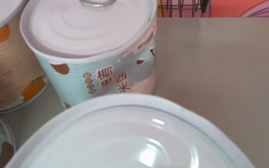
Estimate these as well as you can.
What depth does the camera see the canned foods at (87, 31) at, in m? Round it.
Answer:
0.10 metres
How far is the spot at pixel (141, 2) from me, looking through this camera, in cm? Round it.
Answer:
11 centimetres
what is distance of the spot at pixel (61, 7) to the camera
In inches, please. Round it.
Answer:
5 inches
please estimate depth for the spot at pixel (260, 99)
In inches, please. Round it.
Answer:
6 inches
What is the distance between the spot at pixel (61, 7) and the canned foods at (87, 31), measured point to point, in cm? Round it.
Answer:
3 centimetres
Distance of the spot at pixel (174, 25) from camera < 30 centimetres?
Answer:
yep
